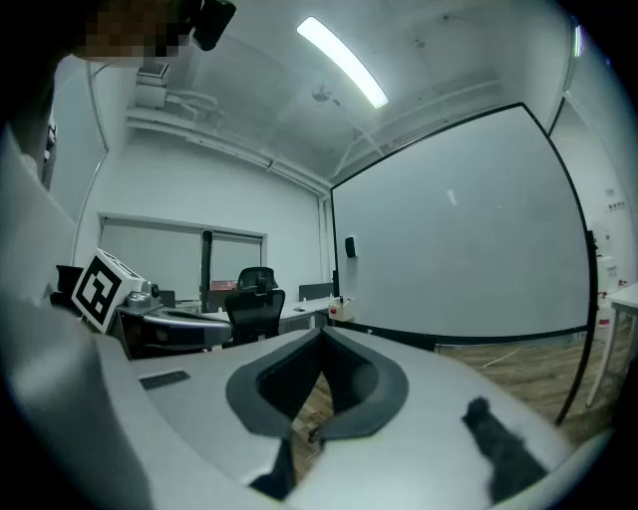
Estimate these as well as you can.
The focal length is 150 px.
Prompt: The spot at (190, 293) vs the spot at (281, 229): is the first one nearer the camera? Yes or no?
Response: Yes

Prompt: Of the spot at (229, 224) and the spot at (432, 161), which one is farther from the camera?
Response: spot at (229, 224)

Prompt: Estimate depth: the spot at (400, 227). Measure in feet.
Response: 2.1

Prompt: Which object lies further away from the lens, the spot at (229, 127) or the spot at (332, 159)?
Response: spot at (332, 159)

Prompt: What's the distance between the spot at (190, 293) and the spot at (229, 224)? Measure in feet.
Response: 3.4

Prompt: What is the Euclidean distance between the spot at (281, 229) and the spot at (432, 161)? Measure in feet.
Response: 7.2

